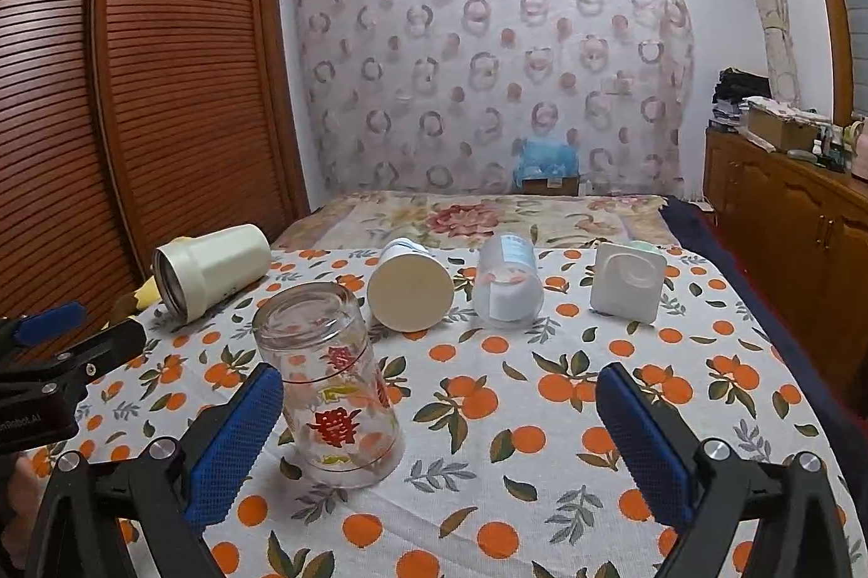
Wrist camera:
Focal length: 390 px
**Of the frosted plastic cup near column 509, row 294 and the orange-patterned cloth near column 512, row 532, which lies nearer to the camera?
A: the orange-patterned cloth
B: the frosted plastic cup**
A

**In the real world, how wide is the paper cup near column 411, row 291?
A: 5 inches
B: 3 inches
C: 2 inches**
B

**So how far away from us is the paper cup near column 411, row 291 in this picture?
A: 36 inches
B: 12 inches
C: 21 inches**
B

